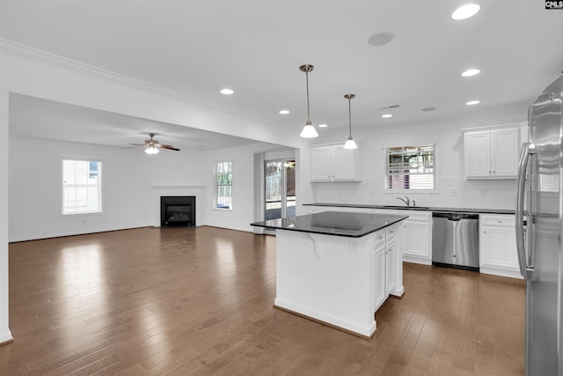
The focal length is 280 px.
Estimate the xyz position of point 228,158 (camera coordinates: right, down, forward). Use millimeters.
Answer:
(-1658, -932, 8797)

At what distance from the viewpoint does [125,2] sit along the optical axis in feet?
6.47

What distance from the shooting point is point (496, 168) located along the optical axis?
4.48 metres

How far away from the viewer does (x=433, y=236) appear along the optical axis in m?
4.77

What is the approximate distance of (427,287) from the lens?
148 inches

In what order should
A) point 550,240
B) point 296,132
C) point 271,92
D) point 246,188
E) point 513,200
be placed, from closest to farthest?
point 550,240 → point 271,92 → point 513,200 → point 296,132 → point 246,188

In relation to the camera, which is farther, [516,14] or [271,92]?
[271,92]

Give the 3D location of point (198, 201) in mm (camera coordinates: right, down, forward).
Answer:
(-2766, 439, 9398)

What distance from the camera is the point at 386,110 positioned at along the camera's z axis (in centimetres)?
475

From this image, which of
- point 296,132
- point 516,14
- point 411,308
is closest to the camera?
point 516,14

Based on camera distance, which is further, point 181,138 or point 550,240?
point 181,138

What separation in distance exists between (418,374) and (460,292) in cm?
201

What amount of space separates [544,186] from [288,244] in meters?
2.12

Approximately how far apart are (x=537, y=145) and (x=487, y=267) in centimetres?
353

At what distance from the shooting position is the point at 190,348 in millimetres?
2359

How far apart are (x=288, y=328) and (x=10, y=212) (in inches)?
302

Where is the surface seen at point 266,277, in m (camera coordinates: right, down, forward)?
(-0.21, 1.31, 4.11)

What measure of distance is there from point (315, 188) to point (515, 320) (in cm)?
459

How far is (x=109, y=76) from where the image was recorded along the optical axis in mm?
3135

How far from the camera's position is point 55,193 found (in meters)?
7.27

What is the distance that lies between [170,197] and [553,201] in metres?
9.29

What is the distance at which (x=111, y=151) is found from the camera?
322 inches

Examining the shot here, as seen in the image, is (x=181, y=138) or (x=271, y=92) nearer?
(x=271, y=92)
